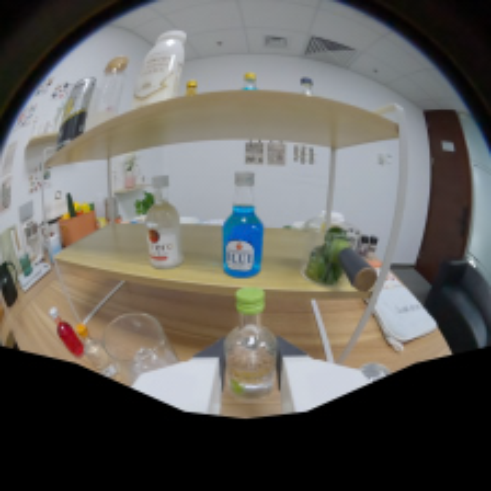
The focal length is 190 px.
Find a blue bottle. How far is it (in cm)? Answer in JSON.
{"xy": [242, 231], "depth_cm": 16.9}
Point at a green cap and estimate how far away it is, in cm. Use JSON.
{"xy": [248, 301], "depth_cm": 10.3}
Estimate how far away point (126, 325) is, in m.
0.150
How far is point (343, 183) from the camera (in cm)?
178.7
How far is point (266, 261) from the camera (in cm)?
22.2
